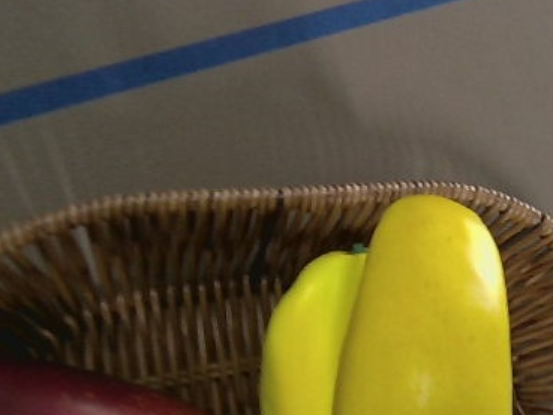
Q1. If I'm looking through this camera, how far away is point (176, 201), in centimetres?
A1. 22.9 centimetres

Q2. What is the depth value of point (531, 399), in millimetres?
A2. 317 millimetres

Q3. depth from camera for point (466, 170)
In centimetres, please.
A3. 32.0 centimetres

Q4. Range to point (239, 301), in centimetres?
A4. 27.1 centimetres

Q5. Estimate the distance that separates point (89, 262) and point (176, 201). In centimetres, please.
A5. 4.4 centimetres

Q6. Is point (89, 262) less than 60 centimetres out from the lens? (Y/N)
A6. Y

